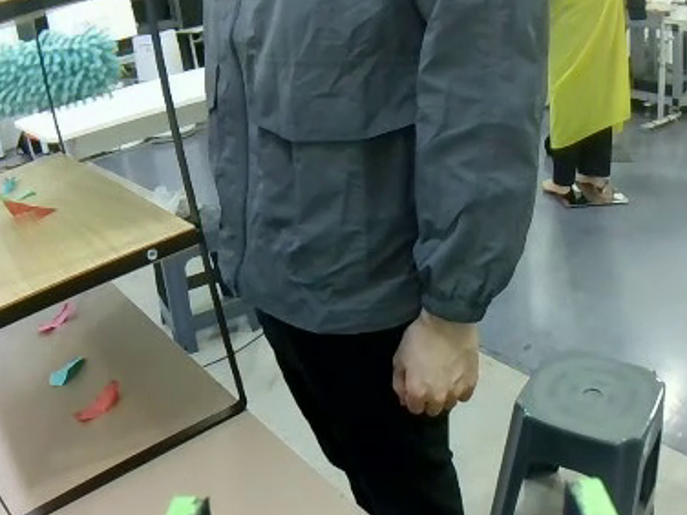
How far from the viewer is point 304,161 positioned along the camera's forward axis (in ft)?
2.022

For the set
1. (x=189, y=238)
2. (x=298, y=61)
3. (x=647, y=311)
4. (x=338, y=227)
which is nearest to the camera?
(x=189, y=238)

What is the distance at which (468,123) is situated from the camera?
0.505 meters

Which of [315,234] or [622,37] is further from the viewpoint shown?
[622,37]

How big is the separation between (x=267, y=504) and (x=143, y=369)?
8.98 inches

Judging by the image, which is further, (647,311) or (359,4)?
(647,311)

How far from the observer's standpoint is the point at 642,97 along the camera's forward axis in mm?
4212

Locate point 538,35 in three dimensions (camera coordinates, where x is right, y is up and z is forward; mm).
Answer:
(153, 180, 491)

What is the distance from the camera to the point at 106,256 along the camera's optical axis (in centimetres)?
42.5

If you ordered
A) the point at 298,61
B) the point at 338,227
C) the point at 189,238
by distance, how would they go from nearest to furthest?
the point at 189,238, the point at 298,61, the point at 338,227

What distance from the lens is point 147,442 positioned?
1.625 ft

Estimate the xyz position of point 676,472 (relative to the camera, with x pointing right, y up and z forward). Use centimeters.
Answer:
(80.6, -50.7, 138.6)

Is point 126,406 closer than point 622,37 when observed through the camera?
Yes

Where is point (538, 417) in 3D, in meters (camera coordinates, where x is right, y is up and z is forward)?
(0.349, -0.284, 1.120)

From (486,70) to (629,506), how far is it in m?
0.929

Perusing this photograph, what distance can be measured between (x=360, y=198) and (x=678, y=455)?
1.277m

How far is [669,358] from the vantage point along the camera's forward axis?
70.56 inches

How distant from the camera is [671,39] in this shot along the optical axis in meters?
4.050

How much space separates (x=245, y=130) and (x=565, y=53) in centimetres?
222.7

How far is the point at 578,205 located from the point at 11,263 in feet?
9.250

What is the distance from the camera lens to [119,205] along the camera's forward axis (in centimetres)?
51.9

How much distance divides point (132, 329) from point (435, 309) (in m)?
0.322

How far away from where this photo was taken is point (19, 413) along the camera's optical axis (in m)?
0.549
